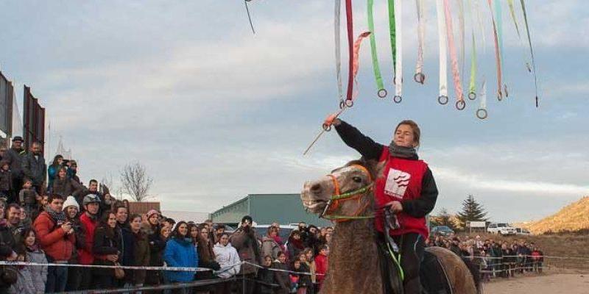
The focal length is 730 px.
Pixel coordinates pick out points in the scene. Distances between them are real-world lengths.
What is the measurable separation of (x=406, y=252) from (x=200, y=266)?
7010mm

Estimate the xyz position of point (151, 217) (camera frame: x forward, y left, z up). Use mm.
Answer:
(12641, 2464, -1223)

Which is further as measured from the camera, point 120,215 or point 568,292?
point 568,292

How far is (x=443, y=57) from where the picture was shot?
314 inches

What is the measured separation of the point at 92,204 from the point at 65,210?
0.44 meters

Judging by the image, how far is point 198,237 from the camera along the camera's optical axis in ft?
44.0

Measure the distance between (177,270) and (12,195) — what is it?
3.95 m

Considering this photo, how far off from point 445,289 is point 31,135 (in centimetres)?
1608

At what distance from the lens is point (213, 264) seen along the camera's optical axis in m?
13.3

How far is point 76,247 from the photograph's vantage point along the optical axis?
10.3 m

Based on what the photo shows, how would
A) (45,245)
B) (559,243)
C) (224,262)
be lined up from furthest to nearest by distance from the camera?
(559,243) > (224,262) > (45,245)

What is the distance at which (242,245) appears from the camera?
48.0 ft

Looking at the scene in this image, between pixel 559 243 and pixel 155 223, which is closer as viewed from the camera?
pixel 155 223

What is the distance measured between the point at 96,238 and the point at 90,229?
8.3 inches

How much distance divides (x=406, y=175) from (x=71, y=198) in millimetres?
5988

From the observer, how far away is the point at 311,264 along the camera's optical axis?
16.5 metres

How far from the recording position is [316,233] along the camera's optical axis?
17.5 metres

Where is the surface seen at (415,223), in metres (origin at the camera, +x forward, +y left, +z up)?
(6.96, -1.15, -0.72)

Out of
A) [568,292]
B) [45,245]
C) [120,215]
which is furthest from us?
[568,292]

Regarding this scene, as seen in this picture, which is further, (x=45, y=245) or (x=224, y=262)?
(x=224, y=262)

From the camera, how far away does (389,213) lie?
6719 millimetres

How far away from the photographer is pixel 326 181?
6398mm

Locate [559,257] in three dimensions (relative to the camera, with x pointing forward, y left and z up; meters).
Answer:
(51.47, -18.60, -7.76)
